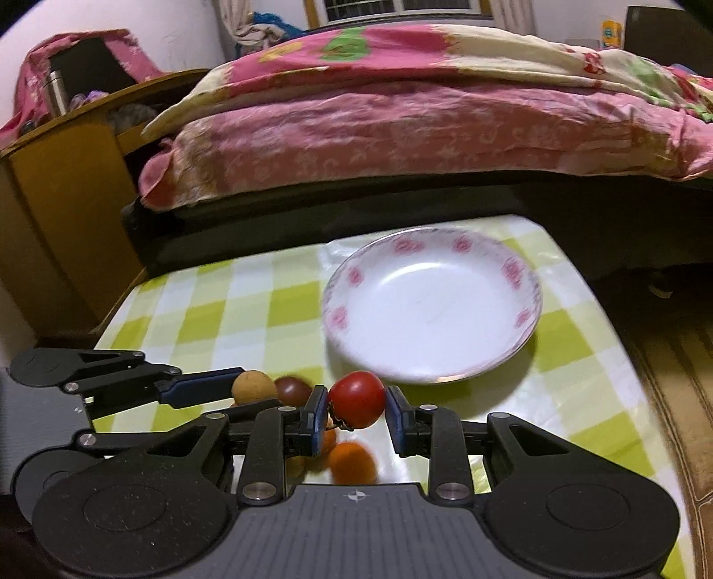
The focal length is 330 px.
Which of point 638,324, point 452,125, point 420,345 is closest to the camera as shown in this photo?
point 420,345

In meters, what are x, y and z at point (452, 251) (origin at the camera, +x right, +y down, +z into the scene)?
(0.092, -0.062, 0.318)

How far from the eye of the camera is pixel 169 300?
0.38 meters

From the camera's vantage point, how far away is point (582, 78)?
0.28 m

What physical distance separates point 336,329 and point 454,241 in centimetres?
15.3

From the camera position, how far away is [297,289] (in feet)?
1.15

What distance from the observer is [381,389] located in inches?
5.56

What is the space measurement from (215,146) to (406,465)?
402 mm

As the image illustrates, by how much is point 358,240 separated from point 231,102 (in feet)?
0.84

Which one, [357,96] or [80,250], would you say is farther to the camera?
[80,250]

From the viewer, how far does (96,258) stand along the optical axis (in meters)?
0.61

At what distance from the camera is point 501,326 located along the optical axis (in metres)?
0.25

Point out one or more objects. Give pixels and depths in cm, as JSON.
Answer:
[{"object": "tomato", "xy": [356, 398], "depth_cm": 13.5}, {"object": "tablecloth", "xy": [250, 311], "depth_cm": 33.6}, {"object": "plate", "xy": [526, 271], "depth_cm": 25.7}]

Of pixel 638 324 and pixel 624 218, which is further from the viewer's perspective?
pixel 638 324

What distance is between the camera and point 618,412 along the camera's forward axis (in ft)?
0.59

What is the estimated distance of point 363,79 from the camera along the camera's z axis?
319 mm

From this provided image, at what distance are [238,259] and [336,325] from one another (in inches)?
8.13

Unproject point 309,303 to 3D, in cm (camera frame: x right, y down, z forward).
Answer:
(-5.1, -1.0, 33.0)
